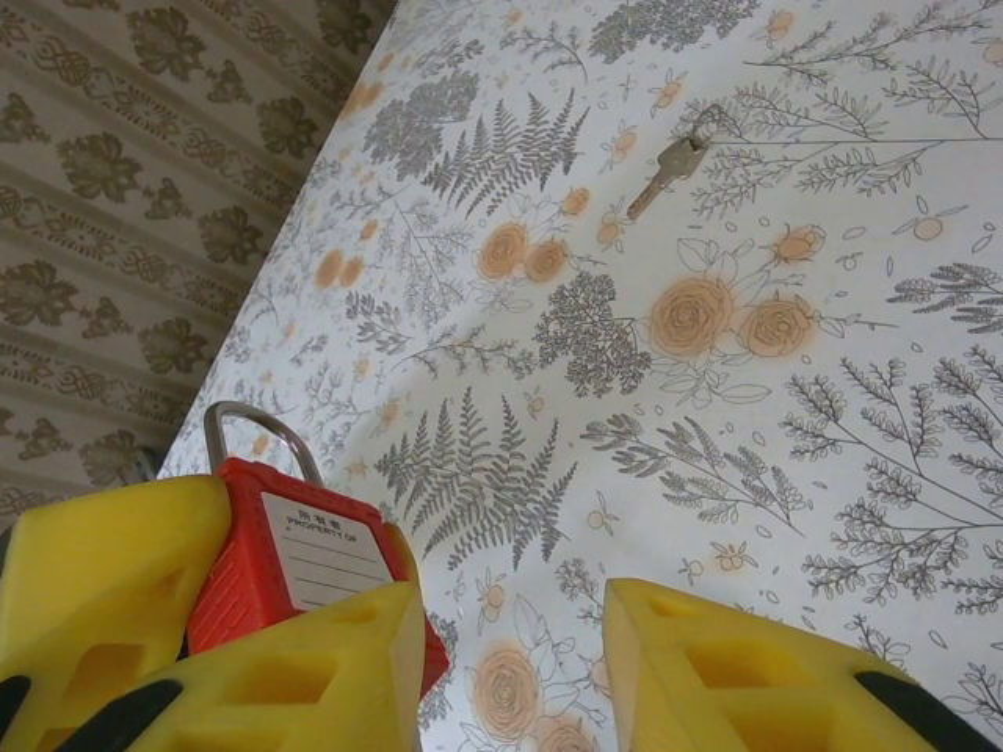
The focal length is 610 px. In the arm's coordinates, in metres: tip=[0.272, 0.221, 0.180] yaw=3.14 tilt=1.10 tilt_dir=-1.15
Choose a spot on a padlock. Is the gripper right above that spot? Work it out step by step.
Padlock: at (290, 566)
Spot straight below the gripper: (822, 661)
Error right in the picture ~ -0.032 m
Error up in the picture ~ 0.008 m
Picture right, in the arm's axes = (cos(yaw), sin(yaw)) = (cos(3.14), sin(3.14)) = (-1.000, 0.002)
Picture up, in the arm's axes = (-sin(yaw), cos(yaw)) = (-0.002, -1.000)
Move = error right * picture right + error up * picture up = -0.032 * (-1.000, 0.002) + 0.008 * (-0.002, -1.000) = (0.032, -0.008) m
Goal = tip + move = (0.272, 0.221) + (0.032, -0.008) = (0.304, 0.213) m
Distance to move = sqrt(0.032**2 + (-0.008)**2) = 0.033 m
Lined up (within 0.02 m)? 0.033 >= 0.02, so no
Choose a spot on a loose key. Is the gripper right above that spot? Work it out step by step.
Loose key: at (674, 157)
Spot straight below the gripper: (822, 661)
Error right in the picture ~ -0.009 m
Error up in the picture ~ 0.243 m
Picture right, in the arm's axes = (cos(yaw), sin(yaw)) = (cos(3.14), sin(3.14)) = (-1.000, 0.002)
Picture up, in the arm's axes = (-sin(yaw), cos(yaw)) = (-0.002, -1.000)
Move = error right * picture right + error up * picture up = -0.009 * (-1.000, 0.002) + 0.243 * (-0.002, -1.000) = (0.009, -0.243) m
Goal = tip + move = (0.272, 0.221) + (0.009, -0.243) = (0.281, -0.022) m
Distance to move = sqrt(0.009**2 + (-0.243)**2) = 0.243 m
Lined up (within 0.02 m)? 0.243 >= 0.02, so no
